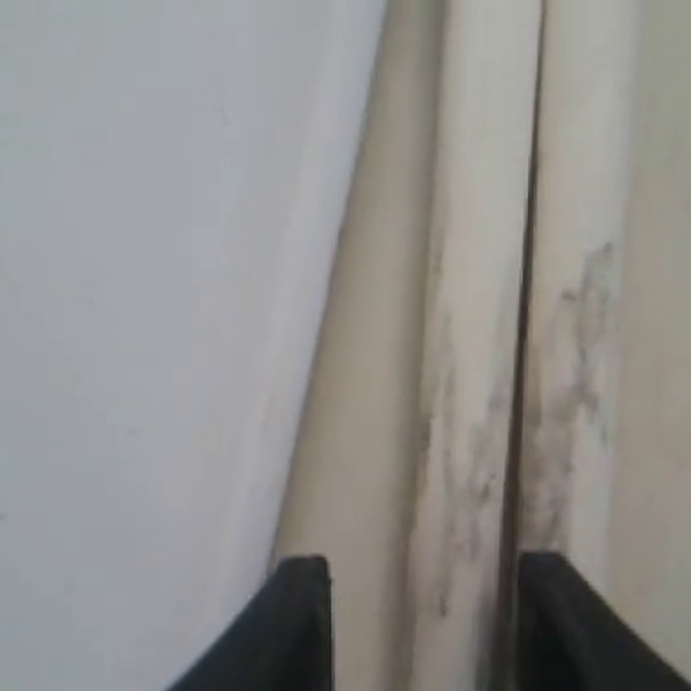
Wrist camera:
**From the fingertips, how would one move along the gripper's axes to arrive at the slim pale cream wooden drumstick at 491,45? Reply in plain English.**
Go 0.9cm right, 7.3cm up and 3.0cm forward.

